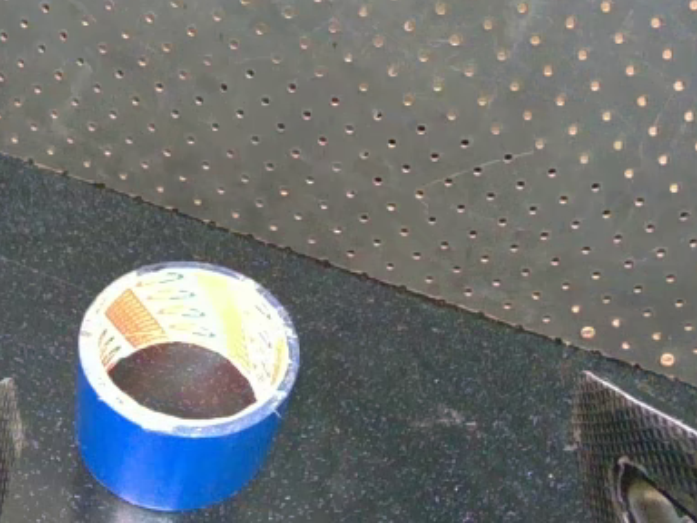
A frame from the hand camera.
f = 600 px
**Question:** The tape roll closer than 10cm to the fingertips?
**Answer:** no

**Question:** The pegboard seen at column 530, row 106, the blue tape: which is nearer to the fingertips?
**Answer:** the blue tape

